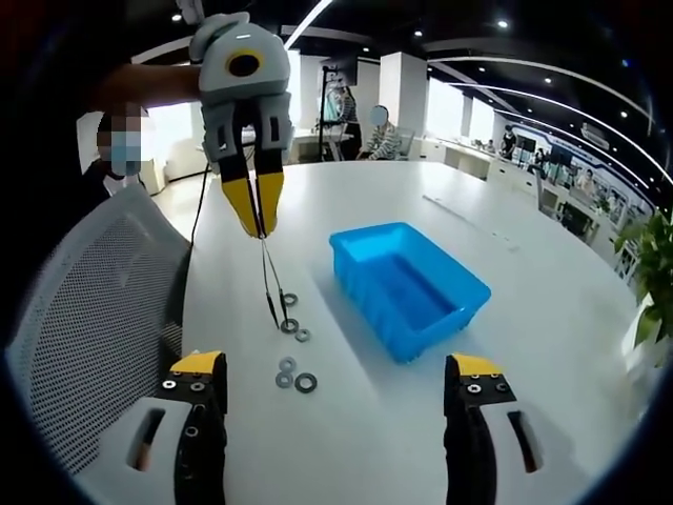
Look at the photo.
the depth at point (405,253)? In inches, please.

12.3 inches

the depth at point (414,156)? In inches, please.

135.7 inches

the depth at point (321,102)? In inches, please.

65.7 inches

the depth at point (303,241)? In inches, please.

14.1 inches

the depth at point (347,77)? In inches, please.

57.7 inches

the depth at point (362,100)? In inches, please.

145.8 inches

